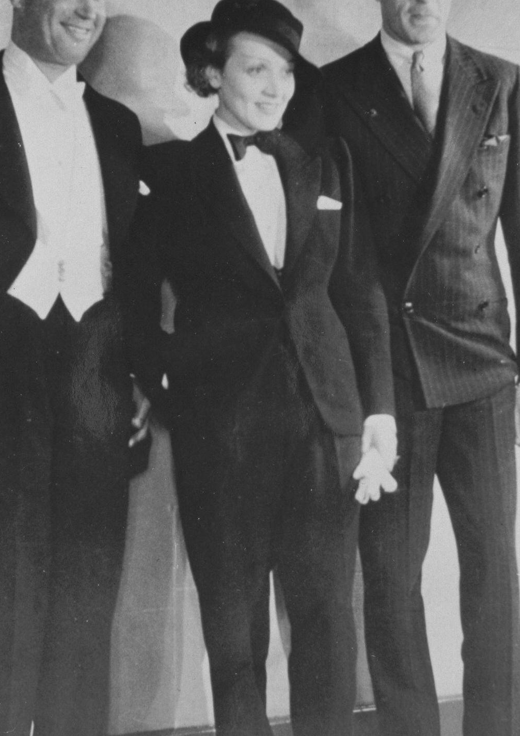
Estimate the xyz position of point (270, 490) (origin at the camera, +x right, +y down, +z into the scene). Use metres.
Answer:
(0.02, 0.26, 2.16)

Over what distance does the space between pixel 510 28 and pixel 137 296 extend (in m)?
1.25

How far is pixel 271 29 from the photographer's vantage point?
7.10ft

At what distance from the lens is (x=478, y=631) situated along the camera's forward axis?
7.84ft

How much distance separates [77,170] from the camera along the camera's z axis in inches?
84.0

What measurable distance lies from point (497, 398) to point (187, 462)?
762 mm

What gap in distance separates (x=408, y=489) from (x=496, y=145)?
32.9 inches

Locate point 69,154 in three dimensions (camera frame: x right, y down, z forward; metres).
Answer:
(-0.40, -0.45, 2.12)

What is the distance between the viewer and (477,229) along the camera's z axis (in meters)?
2.38

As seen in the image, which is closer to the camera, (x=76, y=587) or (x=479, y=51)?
(x=76, y=587)

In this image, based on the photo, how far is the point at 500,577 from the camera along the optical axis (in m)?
2.38

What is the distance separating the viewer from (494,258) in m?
2.44

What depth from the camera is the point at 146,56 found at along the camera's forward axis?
2.36 m

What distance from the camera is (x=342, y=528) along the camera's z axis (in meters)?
2.21

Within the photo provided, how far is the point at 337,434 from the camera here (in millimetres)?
2175

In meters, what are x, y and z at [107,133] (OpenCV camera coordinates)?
(-0.33, -0.51, 2.19)

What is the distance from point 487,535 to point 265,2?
1305 mm

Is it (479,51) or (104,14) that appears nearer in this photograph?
(104,14)

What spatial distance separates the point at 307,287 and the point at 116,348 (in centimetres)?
43

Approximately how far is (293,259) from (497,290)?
0.56 meters
